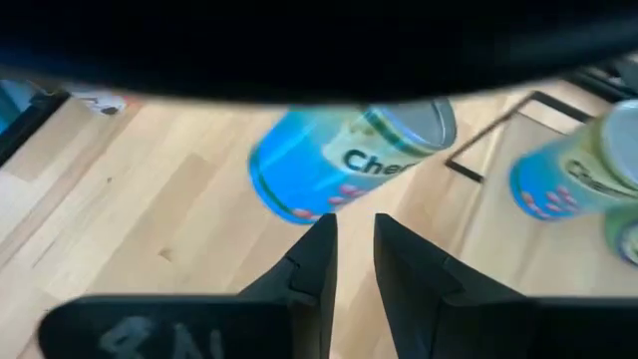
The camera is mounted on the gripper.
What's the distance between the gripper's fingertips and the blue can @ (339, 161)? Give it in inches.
2.0 in
